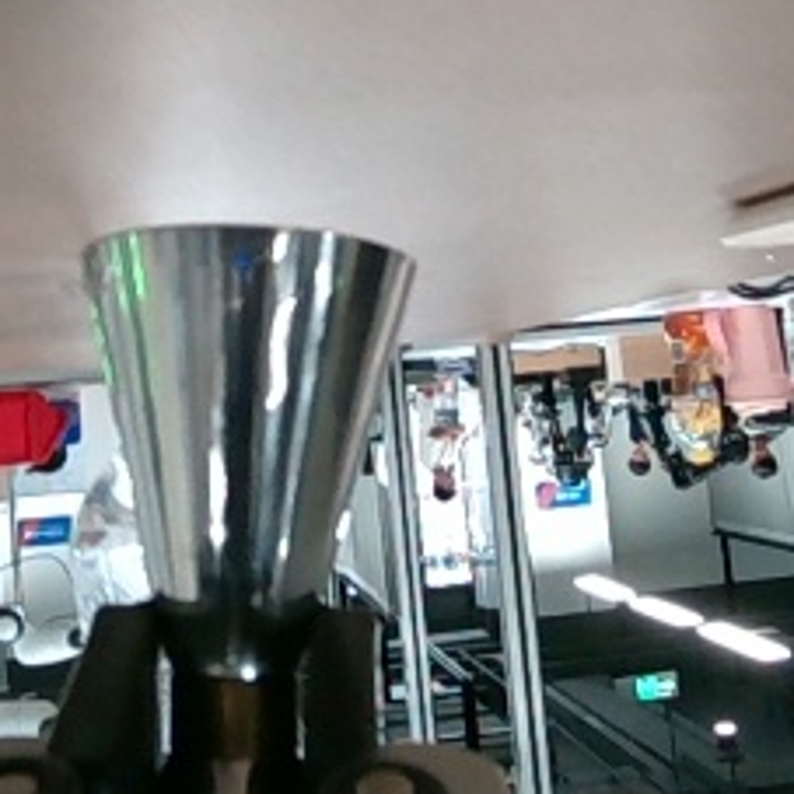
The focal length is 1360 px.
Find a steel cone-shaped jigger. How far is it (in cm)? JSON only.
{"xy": [246, 334], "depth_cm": 14.9}
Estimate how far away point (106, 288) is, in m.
0.155
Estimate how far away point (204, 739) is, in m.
0.147
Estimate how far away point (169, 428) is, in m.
0.151
